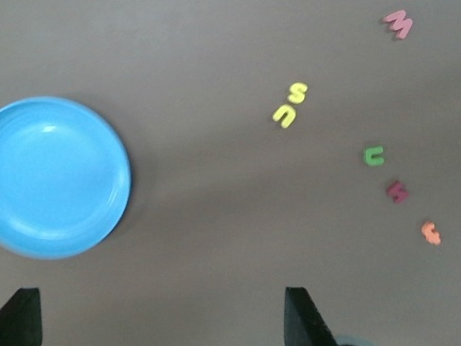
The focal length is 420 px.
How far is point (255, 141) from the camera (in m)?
0.526
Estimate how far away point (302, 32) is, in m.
0.509
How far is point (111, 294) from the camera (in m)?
0.548
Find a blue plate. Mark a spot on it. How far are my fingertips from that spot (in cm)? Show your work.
Where the fingertips would meet: pixel (164, 296), depth ≈ 16.4 cm
Blue plate: pixel (45, 168), depth ≈ 51.0 cm
Ahead = object depth - fingertip depth = 51.0 - 16.4 = 34.6 cm
Right of the fingertips ≈ -16.8 cm
Down from the fingertips ≈ -2.8 cm
Total distance = sqrt(ahead^2 + right^2 + down^2) = sqrt(34.6^2 + (-16.8)^2 + (-2.8)^2) = 38.6 cm
